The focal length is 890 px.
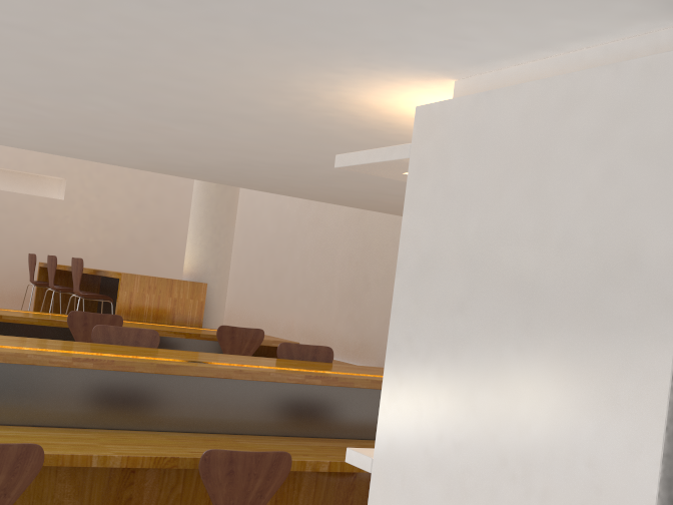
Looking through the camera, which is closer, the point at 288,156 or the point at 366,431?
the point at 288,156

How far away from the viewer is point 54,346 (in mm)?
4143

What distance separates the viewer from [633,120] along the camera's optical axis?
688 millimetres

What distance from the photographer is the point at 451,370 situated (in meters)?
0.83

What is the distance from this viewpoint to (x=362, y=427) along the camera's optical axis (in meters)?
4.57

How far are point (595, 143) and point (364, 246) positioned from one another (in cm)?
806

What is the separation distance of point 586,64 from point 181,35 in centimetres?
38

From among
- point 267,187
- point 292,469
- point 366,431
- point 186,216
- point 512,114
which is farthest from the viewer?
point 186,216

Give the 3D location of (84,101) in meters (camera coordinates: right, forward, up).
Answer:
(-0.36, 1.26, 0.22)

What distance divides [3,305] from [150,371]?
684cm

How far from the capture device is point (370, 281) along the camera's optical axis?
8607mm

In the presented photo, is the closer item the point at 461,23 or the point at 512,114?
the point at 461,23

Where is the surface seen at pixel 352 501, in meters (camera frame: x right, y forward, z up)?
(0.08, 4.49, -1.26)

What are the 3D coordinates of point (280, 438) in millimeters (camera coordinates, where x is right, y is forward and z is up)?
(-268, 4257, -897)

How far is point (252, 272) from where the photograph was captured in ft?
35.7

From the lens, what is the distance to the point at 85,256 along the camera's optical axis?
10.6m

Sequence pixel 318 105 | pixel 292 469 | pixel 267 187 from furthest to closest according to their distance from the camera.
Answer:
pixel 292 469 → pixel 267 187 → pixel 318 105

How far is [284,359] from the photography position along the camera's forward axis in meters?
5.27

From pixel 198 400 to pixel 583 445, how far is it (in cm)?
356

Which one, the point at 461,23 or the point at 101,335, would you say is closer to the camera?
the point at 461,23

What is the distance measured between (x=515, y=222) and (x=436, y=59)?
18cm

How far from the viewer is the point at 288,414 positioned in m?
4.35

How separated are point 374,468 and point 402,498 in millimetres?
56
